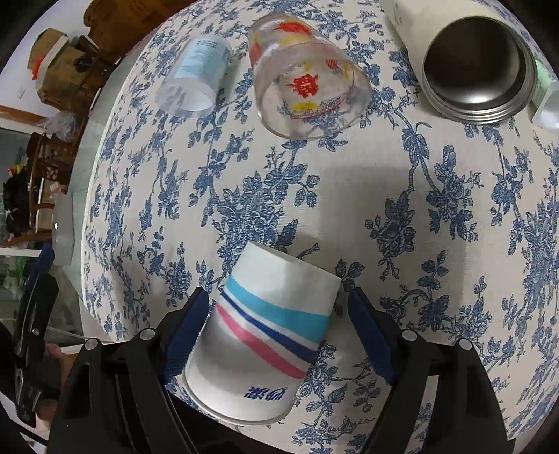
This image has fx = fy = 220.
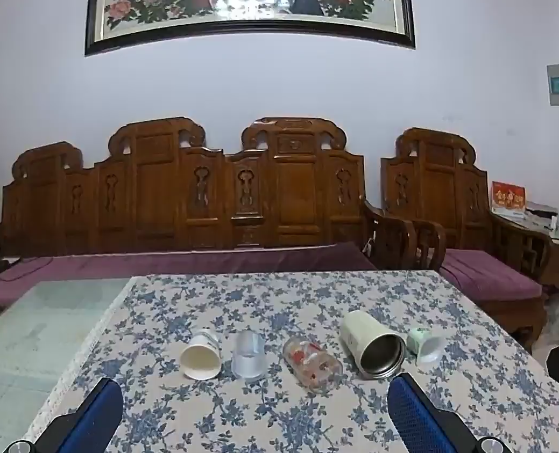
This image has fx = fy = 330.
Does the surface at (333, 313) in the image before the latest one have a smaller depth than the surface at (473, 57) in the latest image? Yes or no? yes
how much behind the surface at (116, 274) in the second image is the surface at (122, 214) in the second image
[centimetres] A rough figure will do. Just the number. 33
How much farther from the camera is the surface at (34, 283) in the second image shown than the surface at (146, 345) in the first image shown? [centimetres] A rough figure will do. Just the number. 110
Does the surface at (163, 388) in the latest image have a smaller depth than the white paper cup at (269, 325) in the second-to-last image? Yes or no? no
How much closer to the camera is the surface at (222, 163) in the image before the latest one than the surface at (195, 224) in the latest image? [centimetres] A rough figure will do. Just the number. 145
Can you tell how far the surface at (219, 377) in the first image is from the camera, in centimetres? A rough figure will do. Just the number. 8
